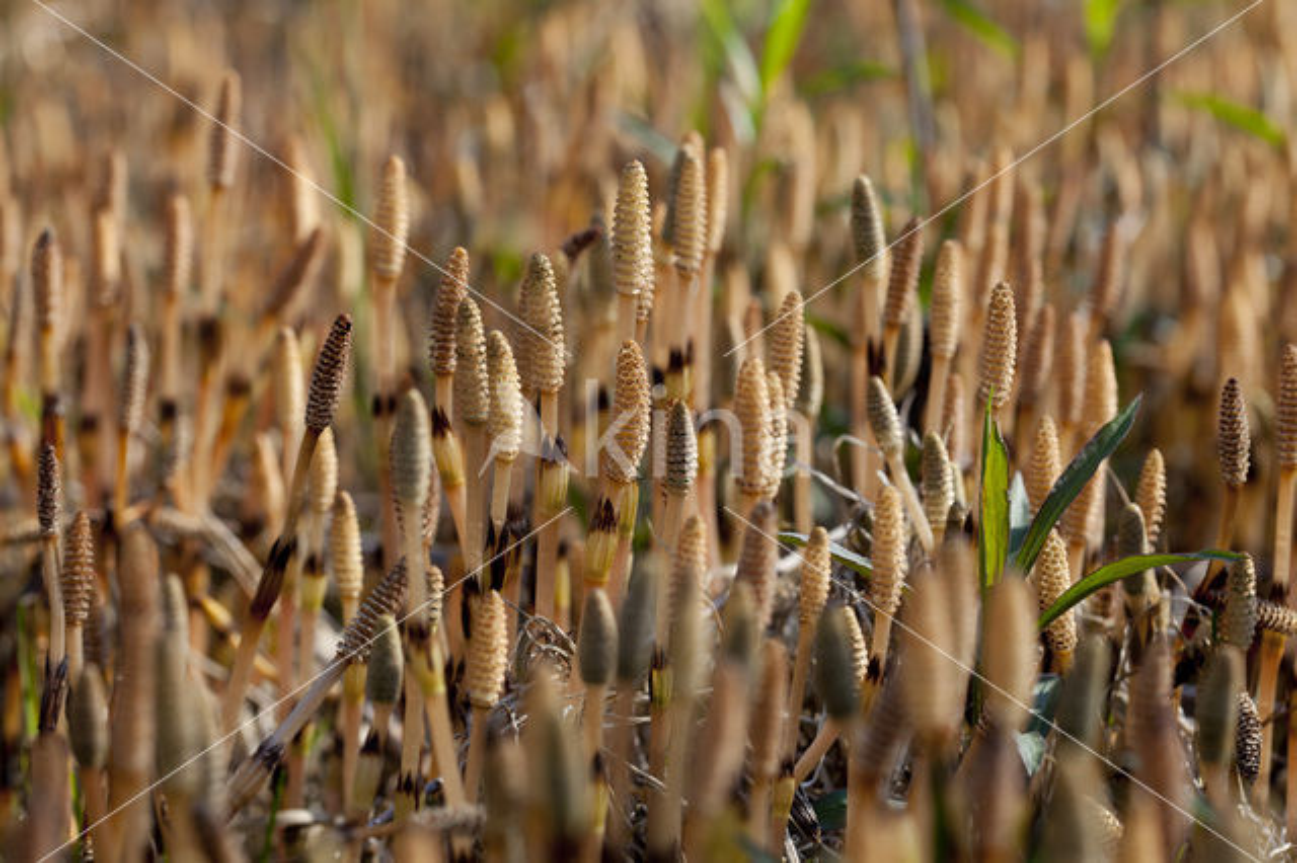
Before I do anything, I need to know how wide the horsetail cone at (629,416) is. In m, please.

approx. 0.007 m

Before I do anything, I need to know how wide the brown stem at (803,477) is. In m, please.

approx. 0.003 m

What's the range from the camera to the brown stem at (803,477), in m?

approx. 0.494 m

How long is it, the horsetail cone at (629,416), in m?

approx. 0.029 m

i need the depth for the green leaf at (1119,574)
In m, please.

approx. 0.427 m

